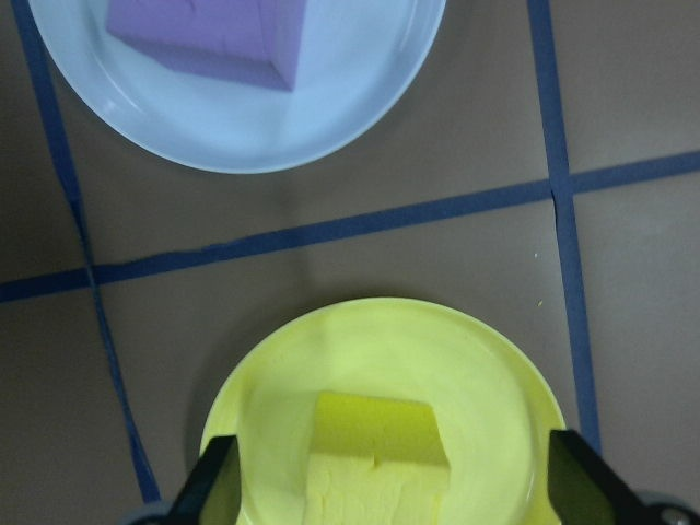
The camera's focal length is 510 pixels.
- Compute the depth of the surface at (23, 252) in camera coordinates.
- ~10.5 inches
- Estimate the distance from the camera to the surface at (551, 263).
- ~10.8 inches
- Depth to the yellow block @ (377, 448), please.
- ~9.2 inches
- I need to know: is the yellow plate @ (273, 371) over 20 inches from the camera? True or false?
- false
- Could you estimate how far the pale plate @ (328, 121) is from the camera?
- ~9.9 inches
